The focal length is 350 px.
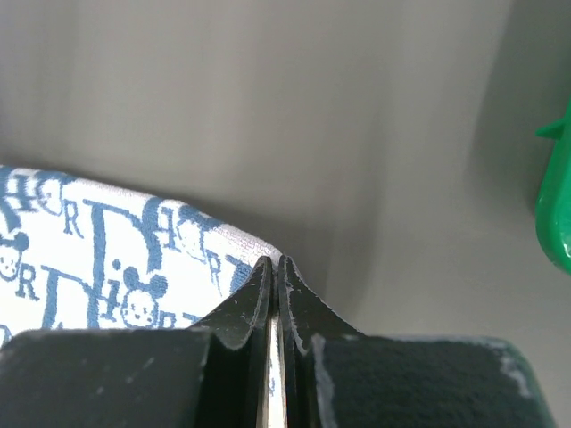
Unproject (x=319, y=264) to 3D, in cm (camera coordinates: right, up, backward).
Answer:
(1.8, -2.5, -18.4)

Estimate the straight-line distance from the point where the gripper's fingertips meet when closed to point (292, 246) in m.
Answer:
0.040

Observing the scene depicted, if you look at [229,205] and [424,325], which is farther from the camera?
[229,205]

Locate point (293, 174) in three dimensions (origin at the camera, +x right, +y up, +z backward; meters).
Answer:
(0.005, 0.023, -0.185)

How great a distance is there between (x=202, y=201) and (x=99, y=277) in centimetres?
8.6

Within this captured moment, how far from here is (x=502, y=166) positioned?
0.156m

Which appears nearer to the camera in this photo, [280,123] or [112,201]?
[280,123]

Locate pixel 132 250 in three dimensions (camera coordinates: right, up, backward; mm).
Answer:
(-92, -20, -209)

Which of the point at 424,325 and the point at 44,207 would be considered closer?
the point at 424,325

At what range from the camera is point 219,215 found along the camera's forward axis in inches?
7.89

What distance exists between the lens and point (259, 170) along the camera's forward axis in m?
0.191

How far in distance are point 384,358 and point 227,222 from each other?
172 millimetres

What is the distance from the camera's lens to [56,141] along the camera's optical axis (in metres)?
0.234

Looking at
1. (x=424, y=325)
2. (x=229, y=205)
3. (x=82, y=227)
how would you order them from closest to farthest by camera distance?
(x=424, y=325) → (x=229, y=205) → (x=82, y=227)

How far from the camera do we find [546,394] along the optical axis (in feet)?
0.514

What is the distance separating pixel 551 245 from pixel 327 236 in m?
0.097

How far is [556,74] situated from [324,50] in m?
0.103

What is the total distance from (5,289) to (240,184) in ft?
0.622

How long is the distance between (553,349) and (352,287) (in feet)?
0.301

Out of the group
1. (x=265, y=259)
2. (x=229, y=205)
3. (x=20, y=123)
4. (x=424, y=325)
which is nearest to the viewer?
(x=265, y=259)

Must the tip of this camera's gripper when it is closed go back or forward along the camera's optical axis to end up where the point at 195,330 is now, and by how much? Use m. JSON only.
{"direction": "back", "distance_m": 0.115}

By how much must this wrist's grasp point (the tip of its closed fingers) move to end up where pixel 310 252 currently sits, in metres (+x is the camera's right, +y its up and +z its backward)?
(0.017, 0.001, -0.037)

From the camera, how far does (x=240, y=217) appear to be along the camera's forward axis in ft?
0.645

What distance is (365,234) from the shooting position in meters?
0.176

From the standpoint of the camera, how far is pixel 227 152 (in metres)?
0.196

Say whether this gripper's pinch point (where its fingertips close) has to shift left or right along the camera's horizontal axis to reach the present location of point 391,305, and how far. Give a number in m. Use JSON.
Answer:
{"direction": "right", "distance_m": 0.057}

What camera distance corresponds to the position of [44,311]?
0.235 meters
